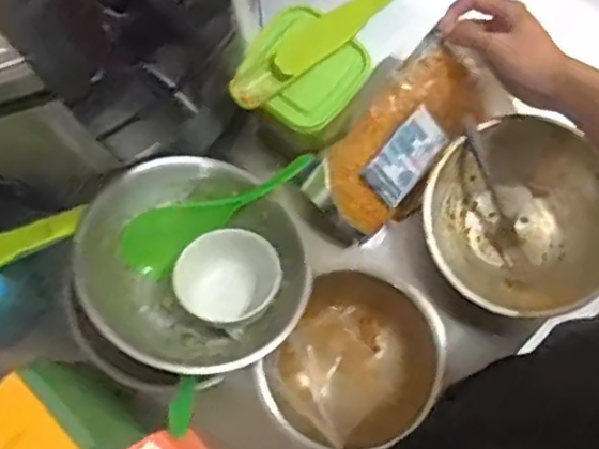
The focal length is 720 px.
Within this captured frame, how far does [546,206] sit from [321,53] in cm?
29.9

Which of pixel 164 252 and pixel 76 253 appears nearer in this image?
pixel 76 253

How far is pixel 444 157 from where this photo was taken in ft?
2.27

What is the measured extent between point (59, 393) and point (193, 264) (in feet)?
0.49

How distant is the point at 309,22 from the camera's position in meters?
0.61

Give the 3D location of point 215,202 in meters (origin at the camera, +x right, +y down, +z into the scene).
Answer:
(-0.075, -0.020, 0.650)

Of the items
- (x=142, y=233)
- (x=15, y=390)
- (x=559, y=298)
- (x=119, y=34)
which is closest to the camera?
(x=119, y=34)

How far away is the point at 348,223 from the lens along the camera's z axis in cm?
70.6

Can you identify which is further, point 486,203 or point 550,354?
point 486,203

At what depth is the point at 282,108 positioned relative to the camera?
0.62 metres

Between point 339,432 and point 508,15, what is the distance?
1.329ft

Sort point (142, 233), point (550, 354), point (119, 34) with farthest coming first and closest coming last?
point (142, 233)
point (550, 354)
point (119, 34)

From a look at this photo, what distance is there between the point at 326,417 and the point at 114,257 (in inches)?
9.44

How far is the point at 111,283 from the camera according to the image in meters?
0.63

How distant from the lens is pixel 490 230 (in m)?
0.75

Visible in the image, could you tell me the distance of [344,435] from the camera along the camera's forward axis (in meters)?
0.64

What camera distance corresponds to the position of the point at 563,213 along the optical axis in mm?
739

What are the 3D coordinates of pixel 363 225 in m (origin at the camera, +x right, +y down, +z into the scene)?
(0.063, 0.001, 0.702)

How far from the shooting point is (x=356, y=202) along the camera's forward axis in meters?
0.69

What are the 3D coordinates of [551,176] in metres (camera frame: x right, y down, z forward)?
(0.261, -0.049, 0.738)

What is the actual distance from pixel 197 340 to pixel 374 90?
0.926 ft

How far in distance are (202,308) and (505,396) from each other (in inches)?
10.44

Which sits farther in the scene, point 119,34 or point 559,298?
point 559,298
